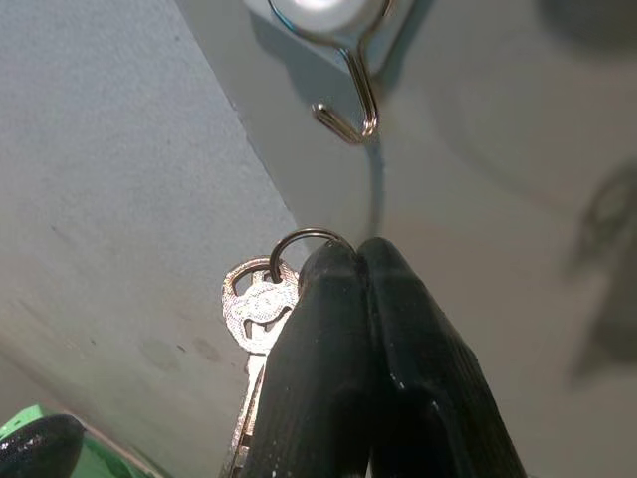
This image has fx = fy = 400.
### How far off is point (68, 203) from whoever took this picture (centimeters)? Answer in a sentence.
Point (68, 203) sits 25.4 centimeters from the camera.

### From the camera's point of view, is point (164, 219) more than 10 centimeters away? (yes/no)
Yes.

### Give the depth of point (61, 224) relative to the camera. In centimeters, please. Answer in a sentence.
From the lens, point (61, 224) is about 28.1 centimeters away.

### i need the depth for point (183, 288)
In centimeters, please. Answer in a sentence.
The camera sees point (183, 288) at a depth of 24.1 centimeters.

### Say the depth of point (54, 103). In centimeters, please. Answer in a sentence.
The camera sees point (54, 103) at a depth of 19.1 centimeters.

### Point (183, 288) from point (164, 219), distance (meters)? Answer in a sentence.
The real-world distance between point (183, 288) and point (164, 219) is approximately 0.054 meters.

